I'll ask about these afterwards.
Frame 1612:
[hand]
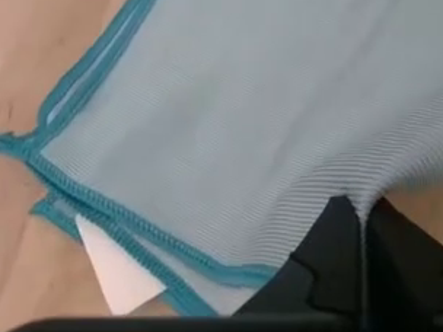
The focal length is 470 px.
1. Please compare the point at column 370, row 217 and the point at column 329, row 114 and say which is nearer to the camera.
I'd say the point at column 370, row 217.
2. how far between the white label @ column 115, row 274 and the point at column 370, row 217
About 13.8 centimeters.
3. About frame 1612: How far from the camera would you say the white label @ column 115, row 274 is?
Estimated at 20.3 centimeters.
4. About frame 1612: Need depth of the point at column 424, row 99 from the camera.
The camera is 16.5 centimeters from the point at column 424, row 99.
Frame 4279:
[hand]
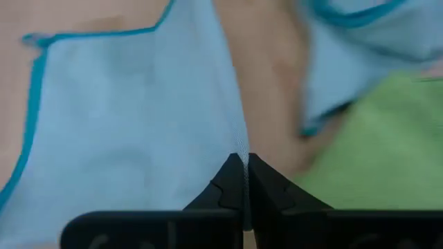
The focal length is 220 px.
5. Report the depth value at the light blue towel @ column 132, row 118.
About 18.5 centimeters from the camera.
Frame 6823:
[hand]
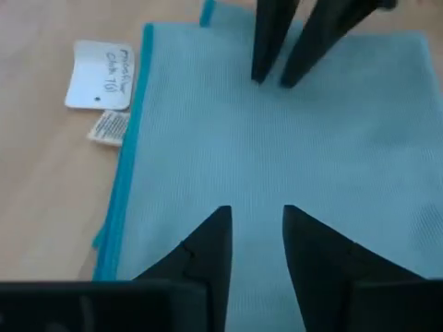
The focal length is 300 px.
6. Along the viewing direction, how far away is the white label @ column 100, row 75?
About 18.5 centimeters.
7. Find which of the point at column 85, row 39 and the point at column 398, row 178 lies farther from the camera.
The point at column 85, row 39, by depth.
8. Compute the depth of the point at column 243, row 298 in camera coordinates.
It's 12.7 centimeters away.
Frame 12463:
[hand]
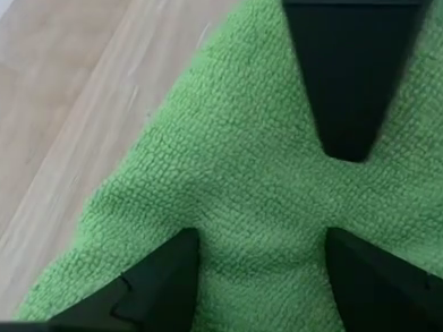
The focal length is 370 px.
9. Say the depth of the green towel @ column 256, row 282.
About 10.2 centimeters from the camera.
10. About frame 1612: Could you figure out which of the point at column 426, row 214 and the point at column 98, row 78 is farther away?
Farther: the point at column 98, row 78
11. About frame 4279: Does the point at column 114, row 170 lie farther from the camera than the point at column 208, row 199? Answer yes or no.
yes
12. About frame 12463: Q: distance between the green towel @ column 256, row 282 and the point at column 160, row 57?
8.5 centimeters
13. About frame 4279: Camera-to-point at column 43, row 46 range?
Looks like 21.0 centimeters.
